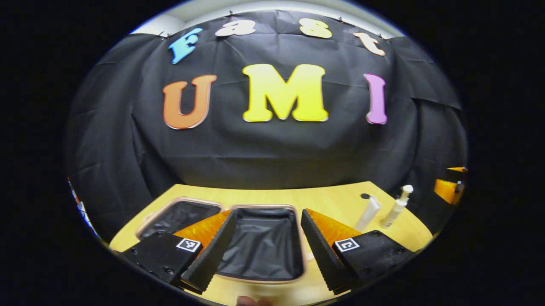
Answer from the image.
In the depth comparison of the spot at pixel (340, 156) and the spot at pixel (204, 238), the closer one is the spot at pixel (204, 238).
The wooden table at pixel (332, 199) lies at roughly 0.50 meters from the camera.
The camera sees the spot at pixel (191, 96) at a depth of 0.49 meters.
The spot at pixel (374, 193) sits 0.49 meters from the camera.
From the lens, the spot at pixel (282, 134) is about 0.54 meters away.
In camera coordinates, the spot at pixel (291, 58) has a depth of 0.44 meters.
